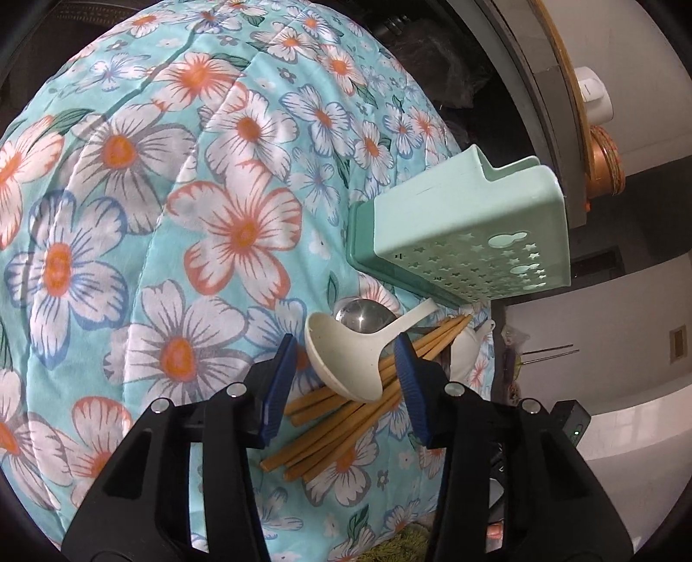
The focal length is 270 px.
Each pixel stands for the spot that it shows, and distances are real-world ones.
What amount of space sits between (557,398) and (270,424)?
2809 millimetres

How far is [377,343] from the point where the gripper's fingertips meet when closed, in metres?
0.04

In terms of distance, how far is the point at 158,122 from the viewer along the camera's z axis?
0.09 metres

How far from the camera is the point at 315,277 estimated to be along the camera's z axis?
151 millimetres

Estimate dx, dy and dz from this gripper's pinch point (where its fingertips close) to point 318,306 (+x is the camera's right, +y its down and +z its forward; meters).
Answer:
(-0.016, -0.017, 0.022)

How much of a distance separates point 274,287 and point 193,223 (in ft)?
0.17

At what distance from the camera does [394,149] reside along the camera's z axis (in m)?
0.26

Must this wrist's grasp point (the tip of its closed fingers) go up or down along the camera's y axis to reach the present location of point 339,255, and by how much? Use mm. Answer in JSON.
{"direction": "up", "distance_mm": 47}

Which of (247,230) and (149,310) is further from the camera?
(247,230)

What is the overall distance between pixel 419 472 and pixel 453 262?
18.6 cm

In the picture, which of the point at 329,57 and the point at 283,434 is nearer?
the point at 283,434

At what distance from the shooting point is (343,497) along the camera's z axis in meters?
0.13

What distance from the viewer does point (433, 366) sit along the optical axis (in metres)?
0.09

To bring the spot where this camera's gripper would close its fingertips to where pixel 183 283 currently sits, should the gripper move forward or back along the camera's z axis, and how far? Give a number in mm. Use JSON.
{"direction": "back", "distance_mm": 33}

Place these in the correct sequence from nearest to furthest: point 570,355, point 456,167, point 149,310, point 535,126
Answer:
1. point 149,310
2. point 456,167
3. point 535,126
4. point 570,355

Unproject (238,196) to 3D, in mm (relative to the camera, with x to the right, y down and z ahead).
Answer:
(-54, -38, 119)

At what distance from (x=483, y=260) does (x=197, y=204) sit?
7.16 inches

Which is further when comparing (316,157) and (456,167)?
(316,157)

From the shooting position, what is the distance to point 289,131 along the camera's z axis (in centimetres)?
14.6

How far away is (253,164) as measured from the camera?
0.12 meters

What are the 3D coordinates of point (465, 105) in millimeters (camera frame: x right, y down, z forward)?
(258, -372, 454)

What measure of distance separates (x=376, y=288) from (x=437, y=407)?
0.12 meters

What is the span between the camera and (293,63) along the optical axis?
164 millimetres

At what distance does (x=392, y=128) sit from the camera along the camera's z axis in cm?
25.8

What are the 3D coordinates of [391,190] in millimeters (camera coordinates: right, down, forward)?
(31, -59, 179)

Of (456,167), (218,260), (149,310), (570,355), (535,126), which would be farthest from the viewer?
(570,355)

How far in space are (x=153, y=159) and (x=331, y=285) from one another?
12.0 centimetres
